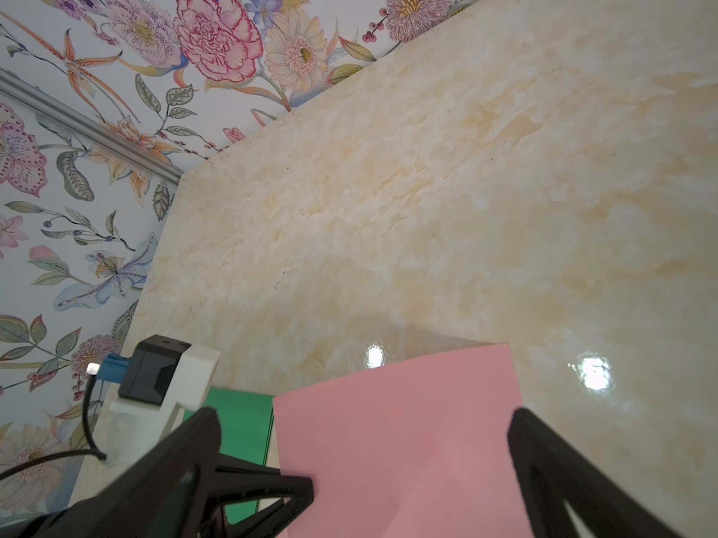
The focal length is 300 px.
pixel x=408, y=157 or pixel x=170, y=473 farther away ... pixel x=408, y=157
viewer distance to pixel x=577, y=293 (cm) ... 23
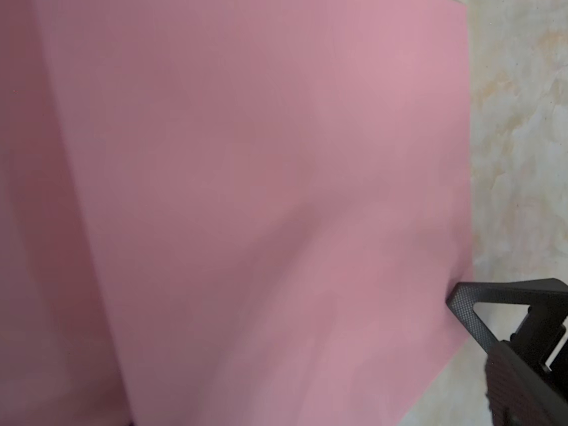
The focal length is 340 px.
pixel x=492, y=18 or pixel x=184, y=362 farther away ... pixel x=492, y=18
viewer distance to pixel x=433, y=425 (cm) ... 19
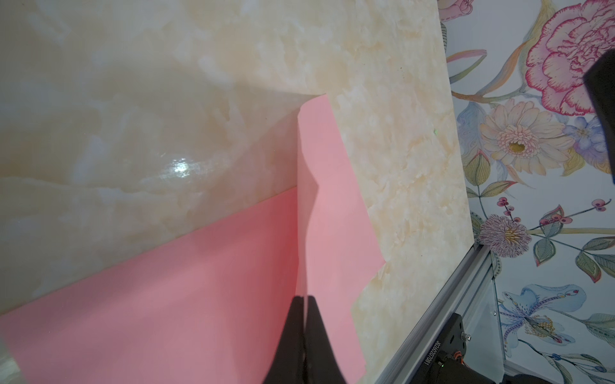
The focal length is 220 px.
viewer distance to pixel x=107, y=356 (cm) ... 11
